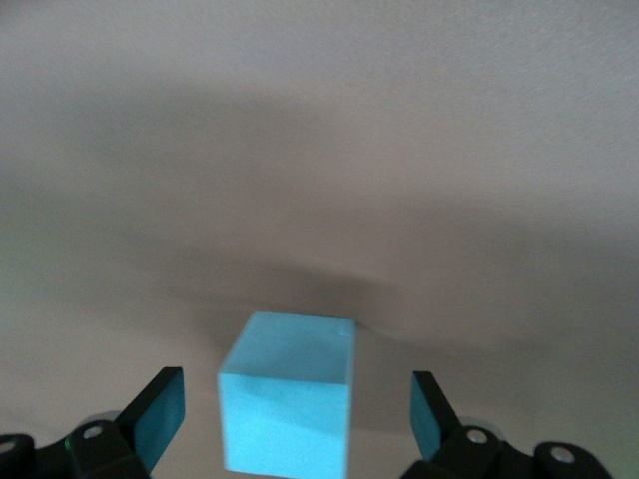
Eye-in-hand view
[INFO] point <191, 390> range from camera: 26 centimeters
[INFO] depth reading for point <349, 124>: 18 centimeters
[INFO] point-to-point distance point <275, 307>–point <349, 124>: 11 centimeters
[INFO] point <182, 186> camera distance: 20 centimeters
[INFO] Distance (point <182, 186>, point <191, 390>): 14 centimeters
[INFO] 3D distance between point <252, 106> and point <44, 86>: 11 centimeters
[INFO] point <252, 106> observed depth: 18 centimeters
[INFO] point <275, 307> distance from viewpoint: 22 centimeters
